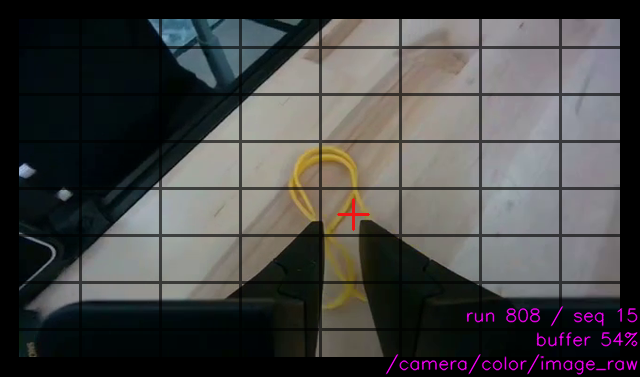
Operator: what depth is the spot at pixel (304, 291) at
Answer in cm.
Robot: 6.2
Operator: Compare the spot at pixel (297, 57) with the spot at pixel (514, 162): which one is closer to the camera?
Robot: spot at pixel (514, 162)
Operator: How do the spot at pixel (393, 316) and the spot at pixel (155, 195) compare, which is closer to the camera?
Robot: spot at pixel (393, 316)
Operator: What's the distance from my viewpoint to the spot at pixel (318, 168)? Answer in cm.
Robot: 14.8
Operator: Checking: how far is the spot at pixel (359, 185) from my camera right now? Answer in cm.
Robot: 13.8
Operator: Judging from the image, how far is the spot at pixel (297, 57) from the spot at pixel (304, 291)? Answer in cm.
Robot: 17.1
